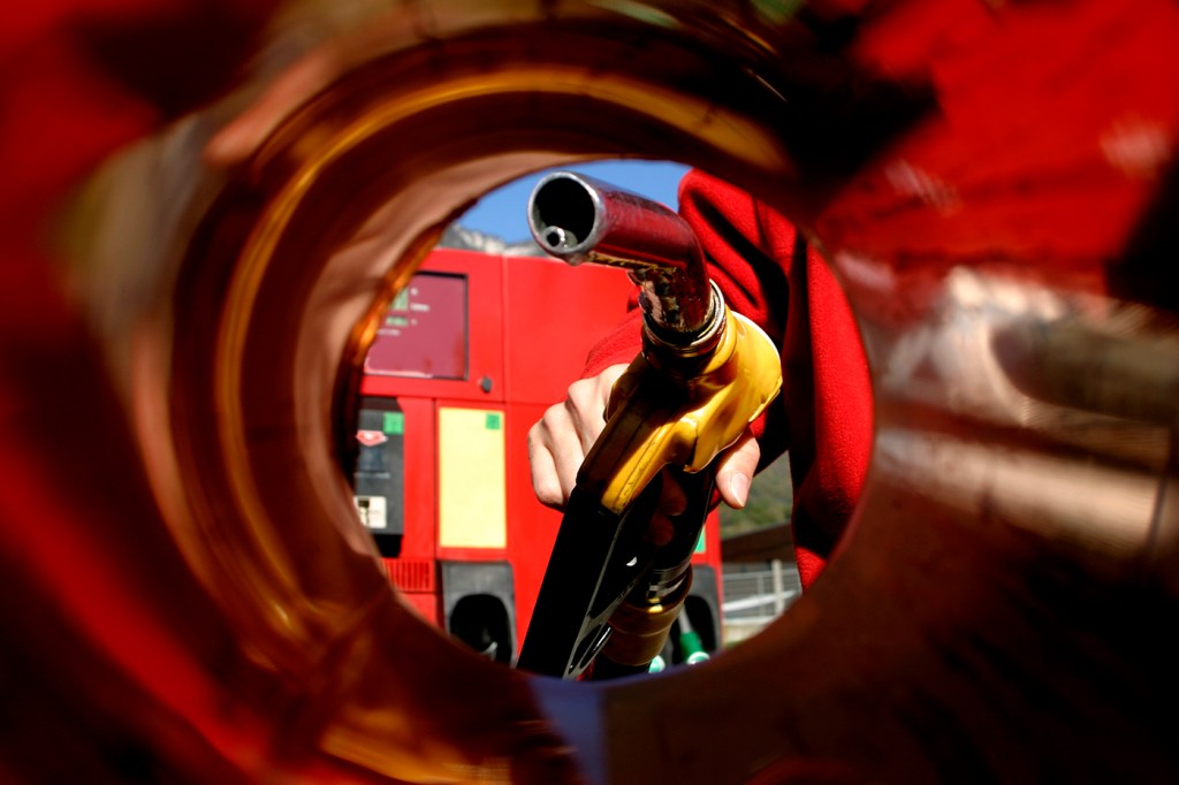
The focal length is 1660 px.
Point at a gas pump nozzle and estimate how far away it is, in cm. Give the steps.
Position in the image: (641, 434)
Opposite edges: (617, 675), (667, 207)
Apparent size = √((667 − 617)² + (675 − 207)²) = 471 px
Real size ≈ 21.5 cm
Depth = focal length × real size / apparent size = 1660 × 21.5 / 471 = 75.8 cm
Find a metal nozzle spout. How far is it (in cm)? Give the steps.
Position in the image: (630, 248)
Opposite edges: (542, 180), (717, 321)
Apparent size = √((717 − 542)² + (321 − 180)²) = 225 px
Real size ≈ 8.9 cm
Depth = focal length × real size / apparent size = 1660 × 8.9 / 225 = 65.7 cm
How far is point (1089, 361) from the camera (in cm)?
51.4
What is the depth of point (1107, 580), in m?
0.514
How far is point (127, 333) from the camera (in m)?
0.526
